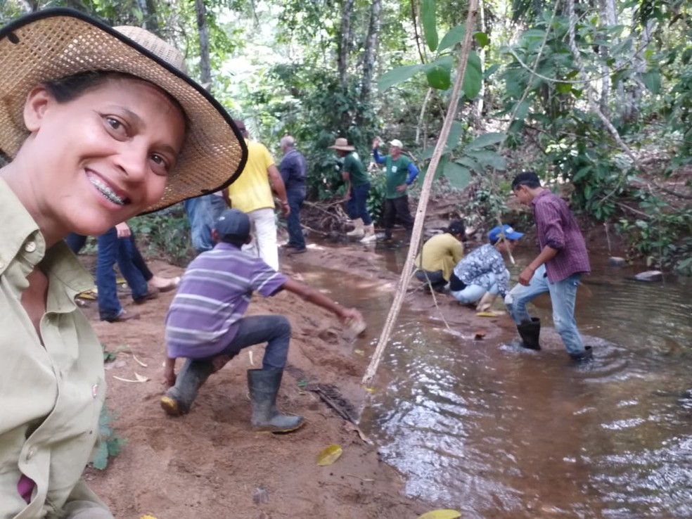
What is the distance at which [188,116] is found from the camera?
1.49 metres

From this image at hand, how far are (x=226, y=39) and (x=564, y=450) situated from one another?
10077 mm

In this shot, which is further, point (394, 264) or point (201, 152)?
point (394, 264)

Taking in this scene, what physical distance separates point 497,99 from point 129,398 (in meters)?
10.4

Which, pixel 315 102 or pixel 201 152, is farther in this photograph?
pixel 315 102

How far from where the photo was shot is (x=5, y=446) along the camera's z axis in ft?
3.54

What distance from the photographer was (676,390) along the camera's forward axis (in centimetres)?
482

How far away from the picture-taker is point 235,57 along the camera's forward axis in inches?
770

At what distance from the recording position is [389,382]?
5.16 metres

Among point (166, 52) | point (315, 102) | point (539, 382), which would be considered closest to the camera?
point (166, 52)

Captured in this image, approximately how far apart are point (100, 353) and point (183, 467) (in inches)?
77.0

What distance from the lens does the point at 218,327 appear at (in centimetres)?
352

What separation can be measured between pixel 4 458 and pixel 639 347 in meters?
6.01

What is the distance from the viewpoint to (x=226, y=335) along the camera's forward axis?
358 cm

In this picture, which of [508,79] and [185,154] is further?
[508,79]

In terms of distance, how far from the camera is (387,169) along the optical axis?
10.7m

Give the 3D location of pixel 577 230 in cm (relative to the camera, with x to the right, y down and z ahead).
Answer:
(209, -26, 530)

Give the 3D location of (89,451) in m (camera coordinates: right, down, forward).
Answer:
(-0.56, 0.42, 1.29)

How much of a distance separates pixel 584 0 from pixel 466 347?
18.4 ft

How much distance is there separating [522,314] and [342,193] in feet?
24.5

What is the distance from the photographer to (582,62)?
5.55 meters

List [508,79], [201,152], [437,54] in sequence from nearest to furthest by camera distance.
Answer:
[201,152] < [437,54] < [508,79]

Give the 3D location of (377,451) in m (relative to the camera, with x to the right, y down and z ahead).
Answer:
(0.22, 1.29, 3.96)
